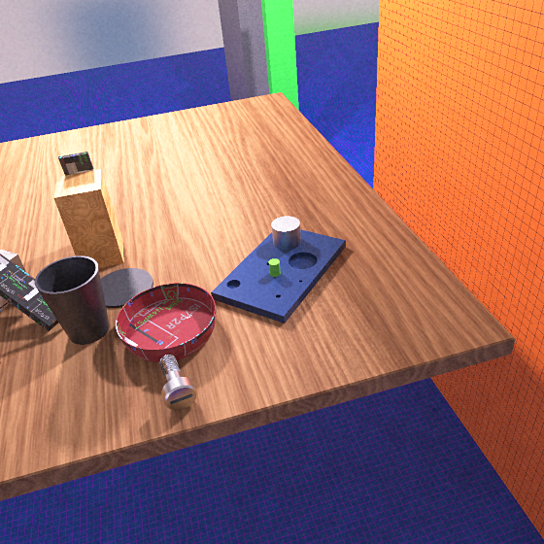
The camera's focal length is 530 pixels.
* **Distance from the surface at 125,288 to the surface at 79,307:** 133 mm
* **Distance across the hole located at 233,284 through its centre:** 20 mm
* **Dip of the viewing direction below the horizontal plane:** 37°
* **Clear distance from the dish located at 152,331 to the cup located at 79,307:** 19 mm
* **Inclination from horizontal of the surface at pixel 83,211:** 90°
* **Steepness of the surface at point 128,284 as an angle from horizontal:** 0°
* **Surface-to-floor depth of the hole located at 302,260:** 8 mm
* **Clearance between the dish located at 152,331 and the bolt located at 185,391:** 7 mm
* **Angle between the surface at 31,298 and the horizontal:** 31°
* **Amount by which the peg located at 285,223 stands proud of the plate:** 34 mm
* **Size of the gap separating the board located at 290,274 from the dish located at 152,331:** 16 mm
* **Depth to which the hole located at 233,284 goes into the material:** 7 mm
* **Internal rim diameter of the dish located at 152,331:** 128 mm
